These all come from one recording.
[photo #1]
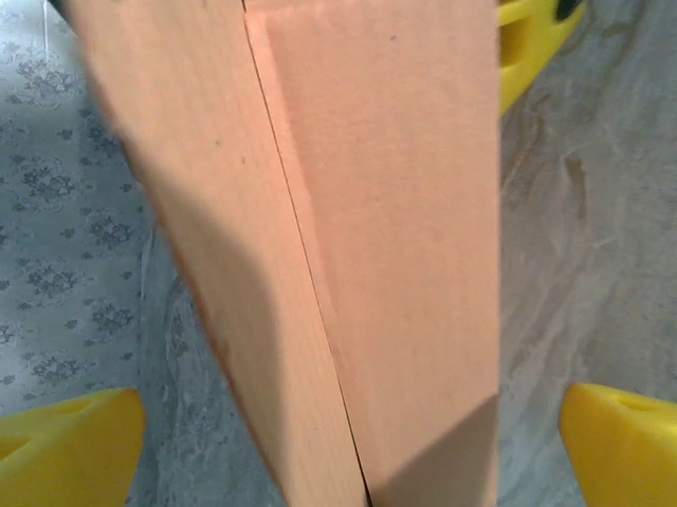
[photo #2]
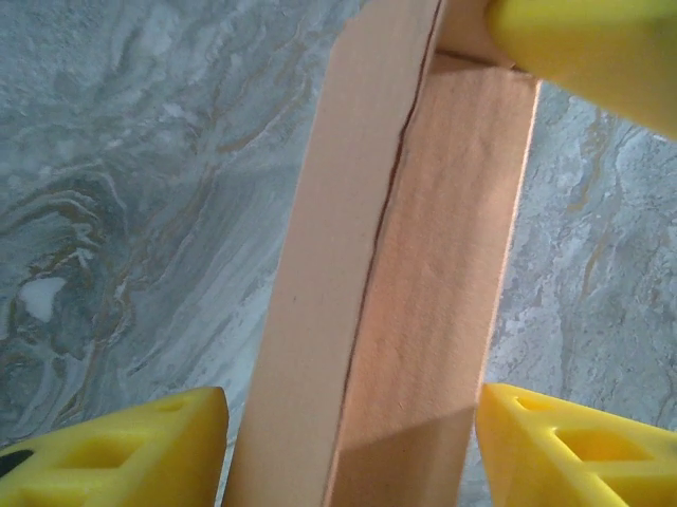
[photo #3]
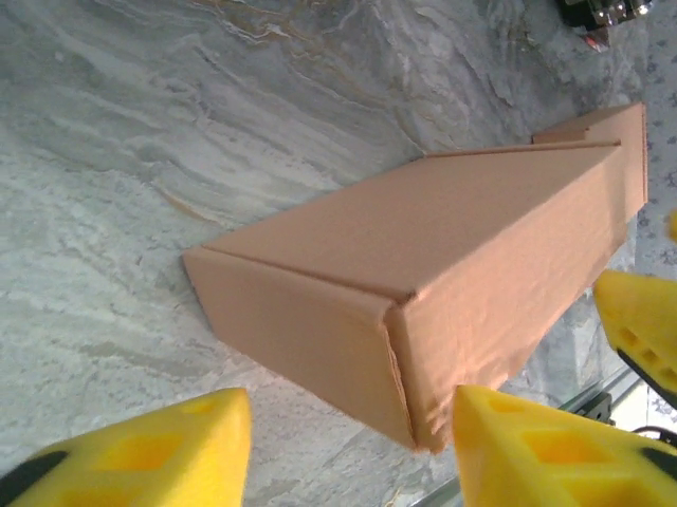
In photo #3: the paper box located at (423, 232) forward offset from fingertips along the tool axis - 4.5 centimetres
